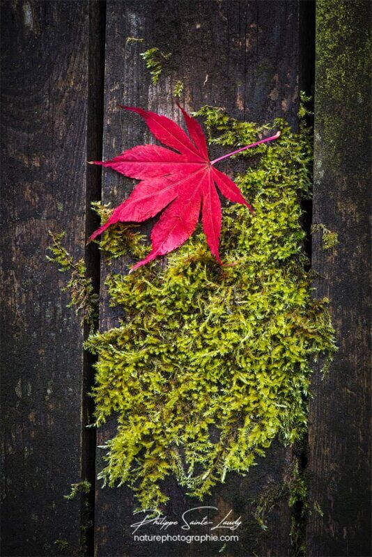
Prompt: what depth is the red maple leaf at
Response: 210 mm

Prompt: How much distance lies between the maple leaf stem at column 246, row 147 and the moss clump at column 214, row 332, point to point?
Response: 90 mm

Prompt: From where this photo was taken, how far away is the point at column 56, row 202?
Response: 217 mm

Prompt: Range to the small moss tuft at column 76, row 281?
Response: 217 mm

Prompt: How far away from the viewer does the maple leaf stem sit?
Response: 209 mm

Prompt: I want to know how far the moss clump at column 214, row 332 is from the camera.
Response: 209 mm

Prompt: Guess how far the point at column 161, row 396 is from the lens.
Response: 212 mm

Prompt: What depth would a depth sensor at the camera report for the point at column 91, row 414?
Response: 218 mm

